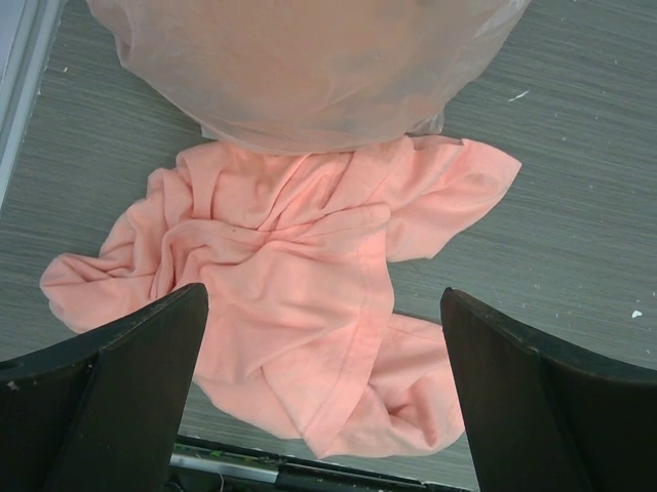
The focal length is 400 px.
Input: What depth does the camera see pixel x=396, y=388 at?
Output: 34 centimetres.
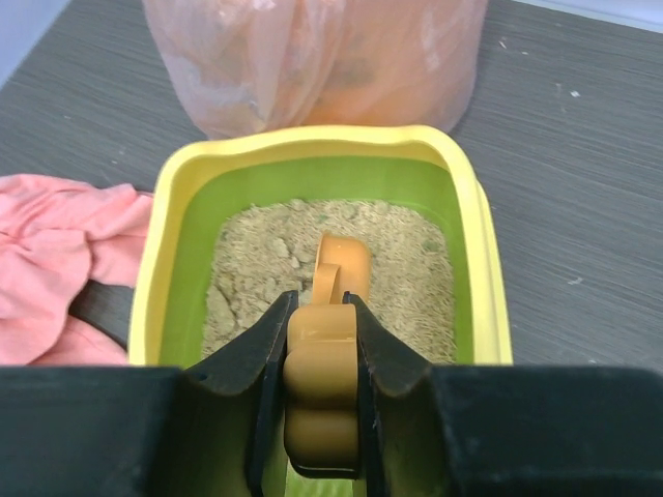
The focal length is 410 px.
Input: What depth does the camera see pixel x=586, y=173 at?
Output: 41 centimetres.
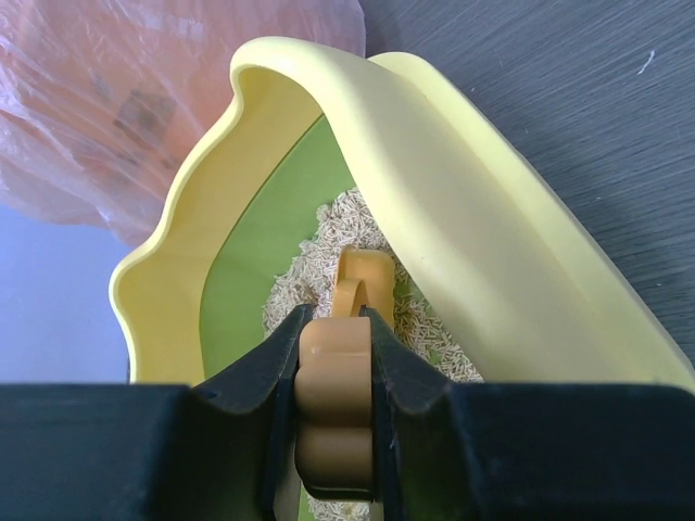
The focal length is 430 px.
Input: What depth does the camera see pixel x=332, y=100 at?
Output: 17 centimetres.
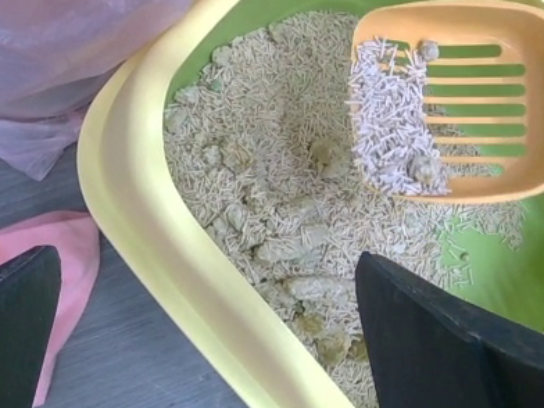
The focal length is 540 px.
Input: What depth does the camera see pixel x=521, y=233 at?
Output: 43 centimetres.
